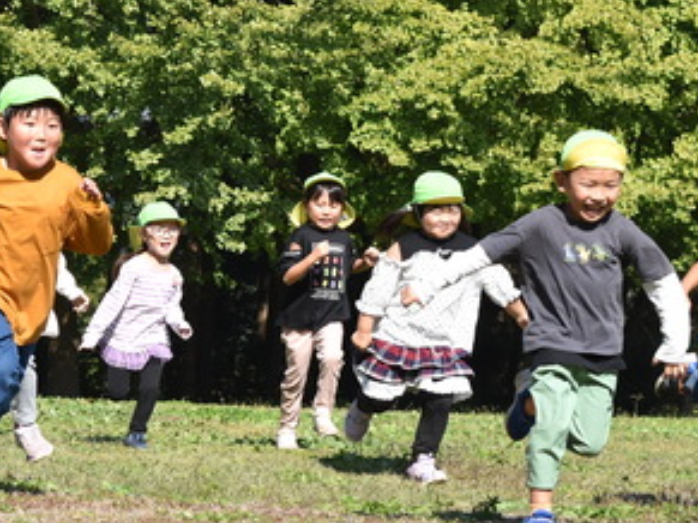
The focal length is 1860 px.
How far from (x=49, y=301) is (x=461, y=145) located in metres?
18.8

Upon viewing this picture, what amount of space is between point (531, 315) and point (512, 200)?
19.1m

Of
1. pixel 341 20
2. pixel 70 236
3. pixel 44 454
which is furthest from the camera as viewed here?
pixel 341 20

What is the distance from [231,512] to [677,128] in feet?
72.1

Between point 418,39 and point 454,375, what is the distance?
16.4 meters

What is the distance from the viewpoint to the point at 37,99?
9925 mm

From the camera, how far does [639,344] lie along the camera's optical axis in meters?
39.8

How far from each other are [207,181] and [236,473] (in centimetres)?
1444

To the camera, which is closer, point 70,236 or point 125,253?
point 70,236

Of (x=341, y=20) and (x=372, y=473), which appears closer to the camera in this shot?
(x=372, y=473)

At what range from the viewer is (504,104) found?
95.2ft

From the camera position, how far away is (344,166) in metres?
29.8

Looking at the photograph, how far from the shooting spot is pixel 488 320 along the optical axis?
123ft

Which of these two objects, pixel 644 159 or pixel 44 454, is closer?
pixel 44 454

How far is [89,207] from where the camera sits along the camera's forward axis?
33.5ft

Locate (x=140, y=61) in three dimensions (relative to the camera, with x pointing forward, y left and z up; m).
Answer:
(26.47, 2.98, 2.87)

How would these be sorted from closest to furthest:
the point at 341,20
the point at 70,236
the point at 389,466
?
the point at 70,236 < the point at 389,466 < the point at 341,20

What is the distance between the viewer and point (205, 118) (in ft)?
87.9

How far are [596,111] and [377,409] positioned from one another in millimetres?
16534

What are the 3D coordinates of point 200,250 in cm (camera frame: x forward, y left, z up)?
(3199, 255, 18)

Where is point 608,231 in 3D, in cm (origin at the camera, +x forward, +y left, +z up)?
(1055, -144, 17)

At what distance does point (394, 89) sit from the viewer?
28485mm

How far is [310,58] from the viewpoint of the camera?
1092 inches
